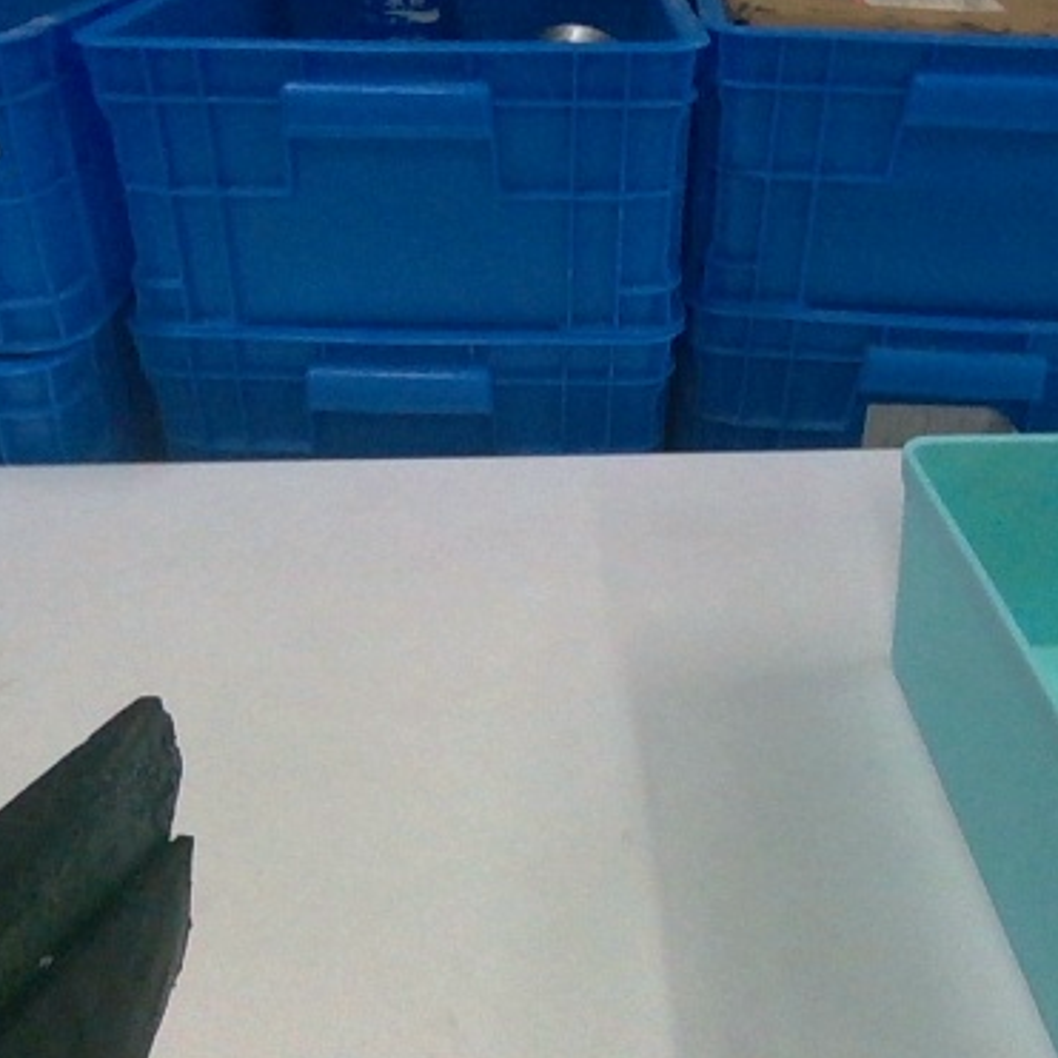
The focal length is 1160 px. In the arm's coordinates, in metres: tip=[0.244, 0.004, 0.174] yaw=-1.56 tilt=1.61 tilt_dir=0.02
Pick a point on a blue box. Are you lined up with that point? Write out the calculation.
Blue box: pixel (985, 682)
Spot straight below the gripper: below the picture
Error right in the picture ≈ 0.127 m
Error up in the picture ≈ 0.209 m
Picture right, in the arm's axes = (cos(yaw), sin(yaw)) = (cos(-1.56), sin(-1.56)) = (0.011, -1.000)
Picture up, in the arm's axes = (-sin(yaw), cos(yaw)) = (1.000, 0.011)
Move = error right × picture right + error up × picture up = 0.127 × (0.011, -1.000) + 0.209 × (1.000, 0.011) = (0.210, -0.125) m
Target = tip + move = (0.244, 0.004) + (0.210, -0.125) = (0.454, -0.121) m
Length of the move = √(0.210² + (-0.125)²) = 0.244 m
Lined up (within 0.02 m)? 0.244 ≥ 0.02, so no
